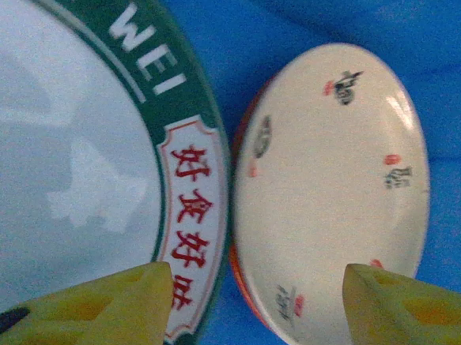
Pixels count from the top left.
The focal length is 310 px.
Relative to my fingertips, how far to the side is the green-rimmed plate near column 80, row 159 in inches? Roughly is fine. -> left 2 inches
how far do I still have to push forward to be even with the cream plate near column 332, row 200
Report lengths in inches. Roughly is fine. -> approx. 3 inches
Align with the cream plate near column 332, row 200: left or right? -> right
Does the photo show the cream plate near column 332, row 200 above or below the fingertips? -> above
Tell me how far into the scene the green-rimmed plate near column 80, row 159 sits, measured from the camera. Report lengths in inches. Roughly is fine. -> approx. 4 inches
